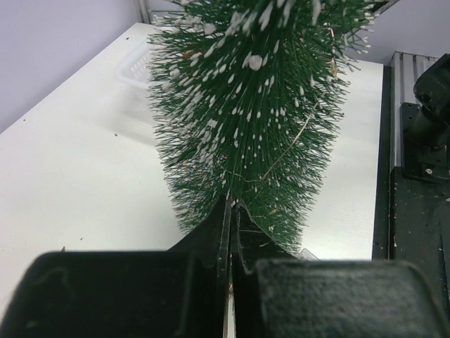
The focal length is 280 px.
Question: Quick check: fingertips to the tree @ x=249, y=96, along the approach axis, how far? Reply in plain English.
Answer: That'd be 17 millimeters.

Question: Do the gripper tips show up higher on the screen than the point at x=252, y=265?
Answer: Yes.

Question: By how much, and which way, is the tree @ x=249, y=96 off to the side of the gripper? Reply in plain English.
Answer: Looks like 8 millimeters to the right.

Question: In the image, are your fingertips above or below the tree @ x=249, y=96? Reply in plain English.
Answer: The fingertips appear below the tree @ x=249, y=96 in the image.

